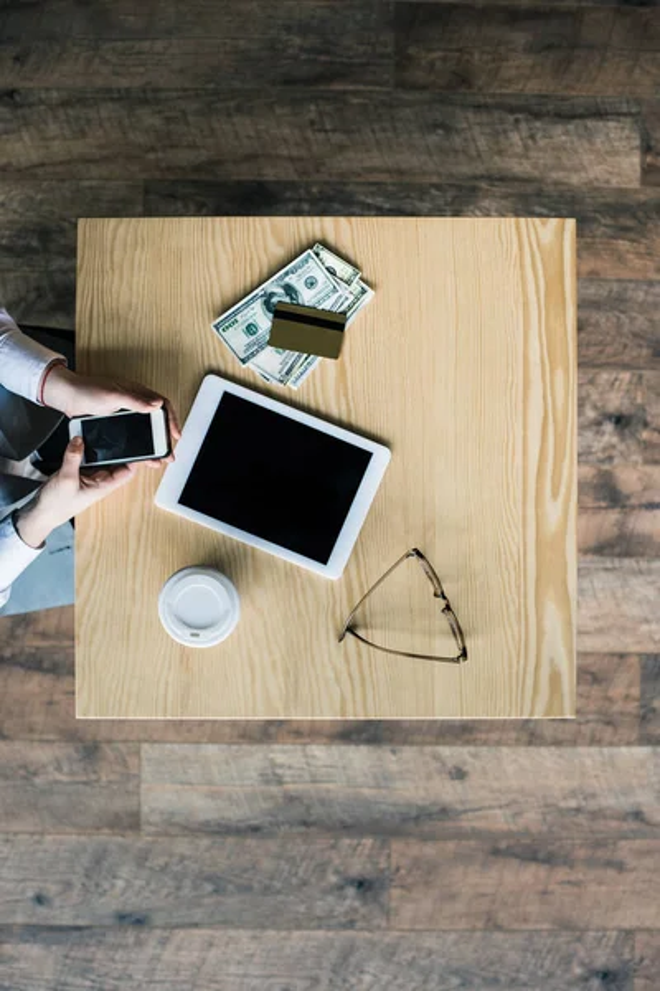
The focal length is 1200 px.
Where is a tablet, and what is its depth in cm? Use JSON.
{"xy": [273, 476], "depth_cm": 143.6}
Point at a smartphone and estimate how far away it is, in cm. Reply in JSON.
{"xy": [122, 436], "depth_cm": 140.5}
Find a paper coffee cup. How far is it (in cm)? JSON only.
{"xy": [198, 606], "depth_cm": 138.9}
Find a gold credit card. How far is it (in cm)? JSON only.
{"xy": [307, 331], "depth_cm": 144.2}
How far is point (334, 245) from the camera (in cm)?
145.5
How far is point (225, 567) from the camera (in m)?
1.433
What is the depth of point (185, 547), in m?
1.433
